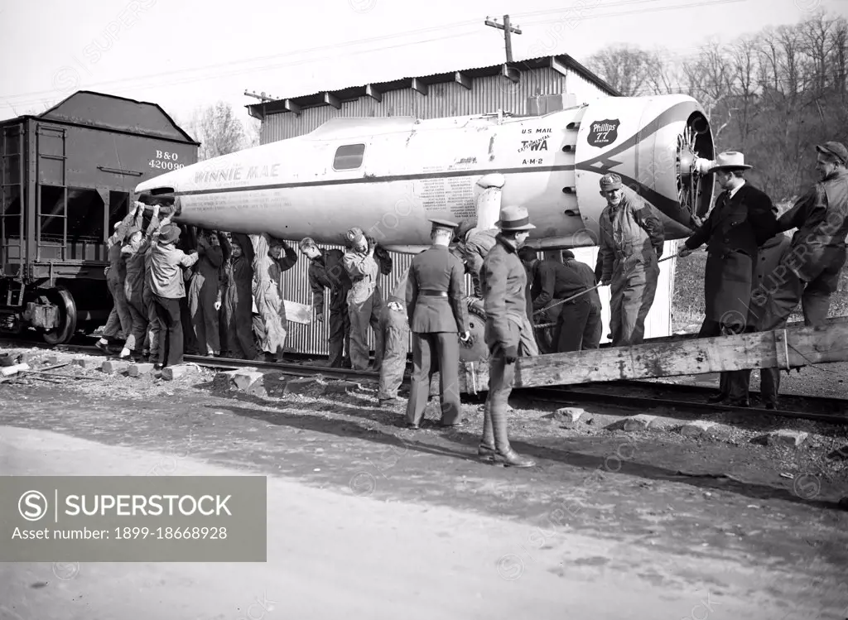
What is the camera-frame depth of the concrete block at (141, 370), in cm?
1095.3
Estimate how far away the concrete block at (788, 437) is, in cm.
625.4
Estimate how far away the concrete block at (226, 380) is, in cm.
1000.8
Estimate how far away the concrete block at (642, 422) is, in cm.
700.4
